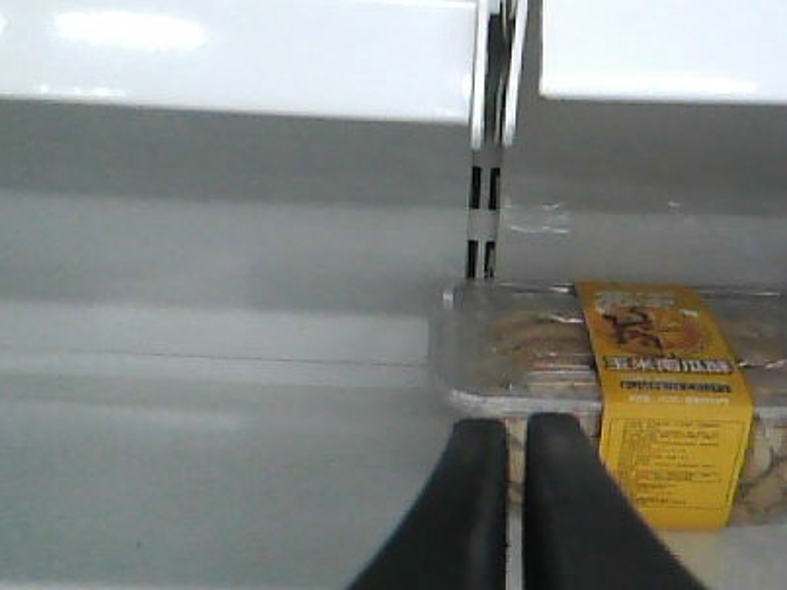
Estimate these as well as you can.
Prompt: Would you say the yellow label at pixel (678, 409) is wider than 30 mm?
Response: Yes

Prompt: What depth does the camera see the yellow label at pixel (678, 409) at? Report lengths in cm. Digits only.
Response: 46.9

